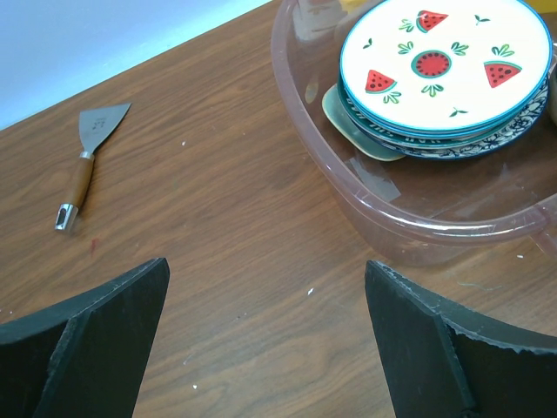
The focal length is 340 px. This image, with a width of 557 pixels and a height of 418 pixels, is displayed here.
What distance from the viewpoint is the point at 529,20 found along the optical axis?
34.6 centimetres

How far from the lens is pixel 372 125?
360 mm

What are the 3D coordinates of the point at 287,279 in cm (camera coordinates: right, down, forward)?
(0.4, 7.3, 36.8)

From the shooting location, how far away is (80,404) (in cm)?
8.3

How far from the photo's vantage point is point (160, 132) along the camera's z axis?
492 millimetres

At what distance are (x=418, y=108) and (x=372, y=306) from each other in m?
0.27

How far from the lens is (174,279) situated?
1.283 feet

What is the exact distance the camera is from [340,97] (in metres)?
0.38

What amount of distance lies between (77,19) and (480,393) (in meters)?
0.65

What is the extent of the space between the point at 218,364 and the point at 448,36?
43.3 centimetres

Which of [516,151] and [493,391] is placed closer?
[493,391]

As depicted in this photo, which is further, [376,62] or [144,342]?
[376,62]

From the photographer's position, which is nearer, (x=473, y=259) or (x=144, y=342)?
(x=144, y=342)

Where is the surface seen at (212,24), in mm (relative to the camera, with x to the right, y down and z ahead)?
(-122, -320, 576)

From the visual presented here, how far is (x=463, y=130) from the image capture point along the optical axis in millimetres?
320

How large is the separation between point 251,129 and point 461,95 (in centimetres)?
25.6

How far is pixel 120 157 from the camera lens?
0.49 meters
